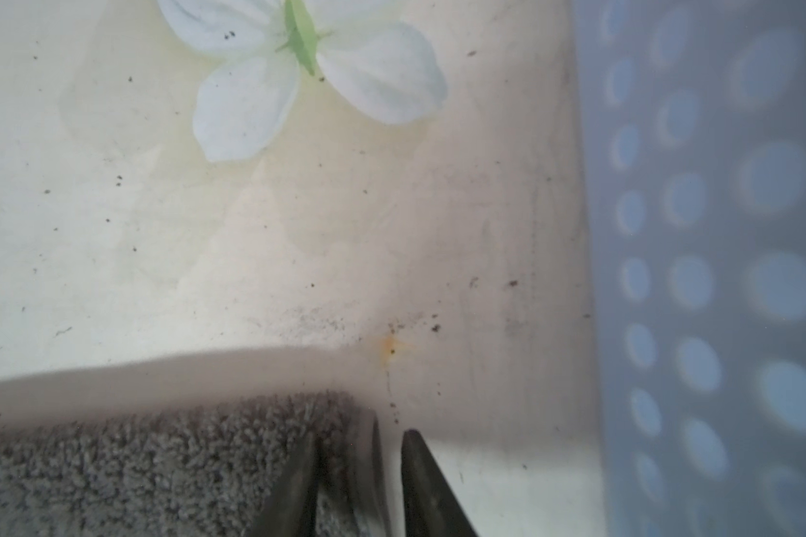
To land the fingertips on the pale blue perforated basket seen at column 708, row 209, translate the gripper 0.060 meters right, 0.070 meters up and 0.009 meters back.
